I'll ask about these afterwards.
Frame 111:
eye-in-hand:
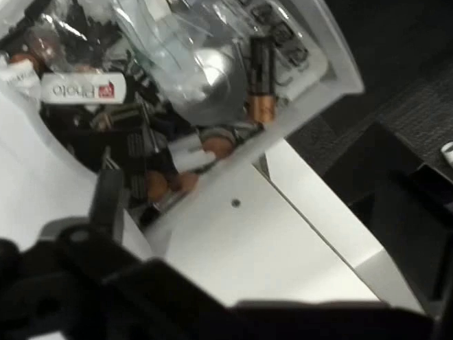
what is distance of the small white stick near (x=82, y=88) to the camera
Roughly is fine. Estimated at 270 mm.
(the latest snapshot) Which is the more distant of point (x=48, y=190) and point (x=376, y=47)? That's point (x=376, y=47).
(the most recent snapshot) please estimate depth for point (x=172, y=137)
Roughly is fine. Maybe 285 mm.
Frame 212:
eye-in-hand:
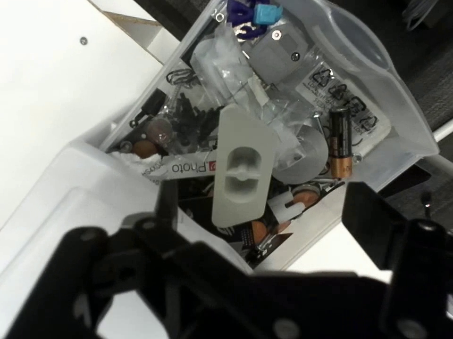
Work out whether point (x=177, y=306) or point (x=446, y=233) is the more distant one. Point (x=446, y=233) sits farther back.
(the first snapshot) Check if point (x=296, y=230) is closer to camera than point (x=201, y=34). No.
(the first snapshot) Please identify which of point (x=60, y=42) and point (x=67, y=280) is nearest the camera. Point (x=67, y=280) is closer.
